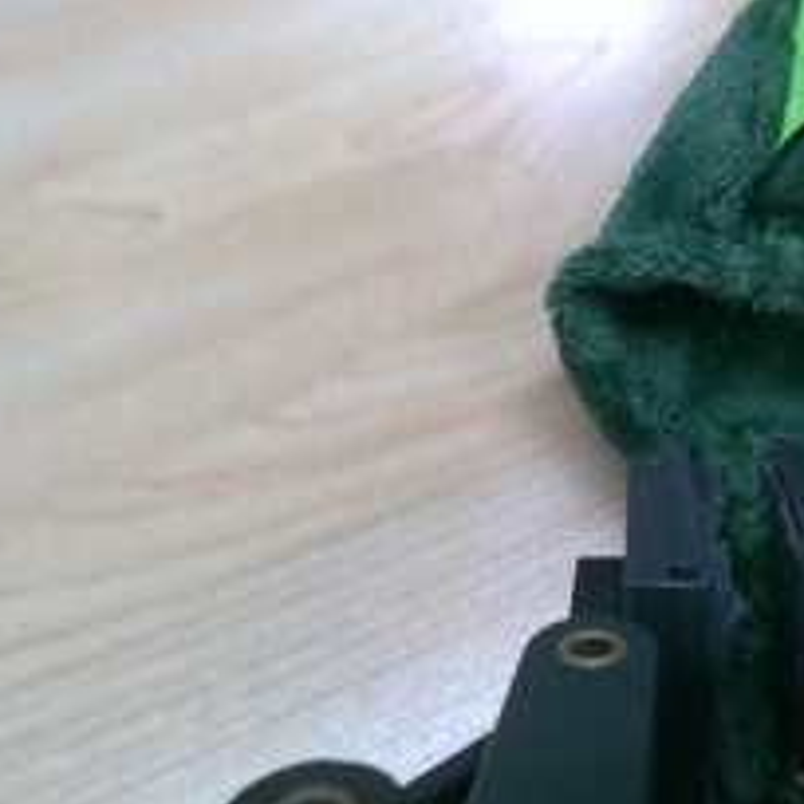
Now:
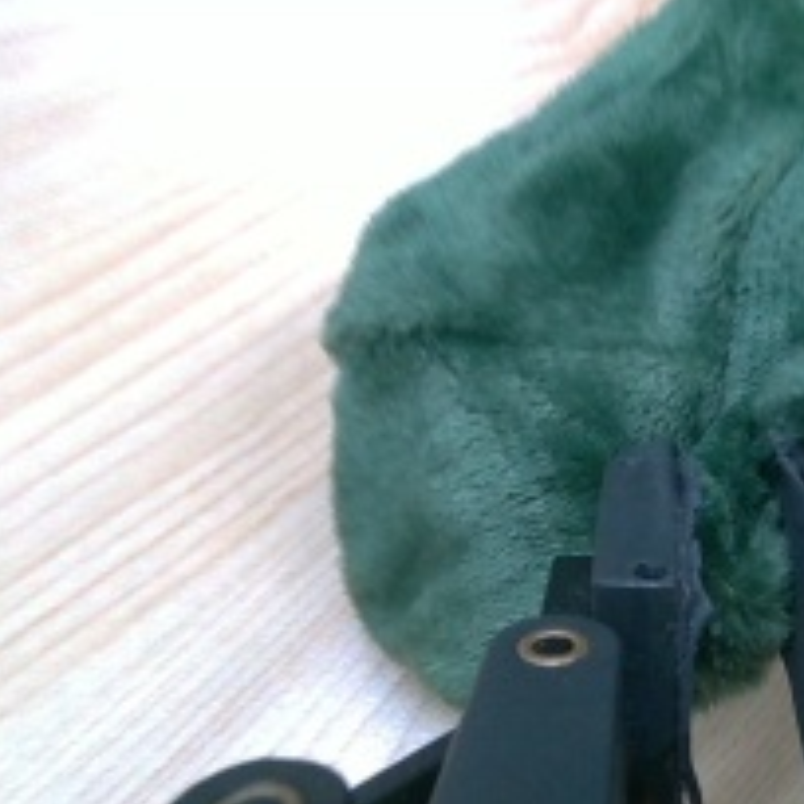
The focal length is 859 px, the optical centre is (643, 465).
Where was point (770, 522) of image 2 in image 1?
moved
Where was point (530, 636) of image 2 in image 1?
on the gripper
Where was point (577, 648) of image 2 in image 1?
on the gripper
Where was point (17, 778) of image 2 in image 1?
out of view
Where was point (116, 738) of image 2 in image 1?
out of view
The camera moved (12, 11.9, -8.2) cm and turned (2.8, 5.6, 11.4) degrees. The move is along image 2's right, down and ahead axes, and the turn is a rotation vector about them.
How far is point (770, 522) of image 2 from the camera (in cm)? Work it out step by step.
Match in image 1: it moved, so can't triangulate
Depth ≈ 9.8 cm
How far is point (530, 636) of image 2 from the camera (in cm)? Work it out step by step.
Match in image 1: it moves with the camera, so can't triangulate
Depth ≈ 7.2 cm
